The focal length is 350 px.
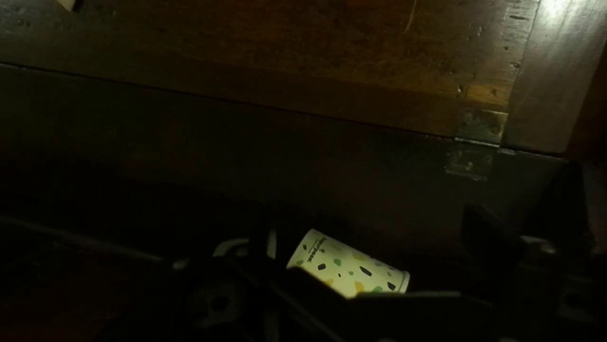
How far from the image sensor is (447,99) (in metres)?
0.336

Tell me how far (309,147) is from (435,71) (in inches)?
5.75

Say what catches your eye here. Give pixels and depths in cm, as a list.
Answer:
- cup (351, 266): 34.0 cm

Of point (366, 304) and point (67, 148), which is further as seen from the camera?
point (67, 148)

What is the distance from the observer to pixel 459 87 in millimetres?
330

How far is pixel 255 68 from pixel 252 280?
30.9 cm

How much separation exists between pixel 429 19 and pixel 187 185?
0.328 m

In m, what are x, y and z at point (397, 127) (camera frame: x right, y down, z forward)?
(0.094, -0.047, 0.354)

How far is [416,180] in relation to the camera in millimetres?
365

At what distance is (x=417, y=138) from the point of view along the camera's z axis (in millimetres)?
352

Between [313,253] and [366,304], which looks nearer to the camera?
[366,304]

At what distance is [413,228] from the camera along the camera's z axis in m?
0.382

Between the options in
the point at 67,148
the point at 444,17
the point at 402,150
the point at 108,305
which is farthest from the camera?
the point at 67,148

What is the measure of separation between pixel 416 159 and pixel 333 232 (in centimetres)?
12.5

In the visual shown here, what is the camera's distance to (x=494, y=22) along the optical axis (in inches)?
12.21

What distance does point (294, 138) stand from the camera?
0.384m

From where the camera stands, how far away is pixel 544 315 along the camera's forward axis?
79mm

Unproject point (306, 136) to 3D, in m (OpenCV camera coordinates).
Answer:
(0.001, -0.041, 0.379)
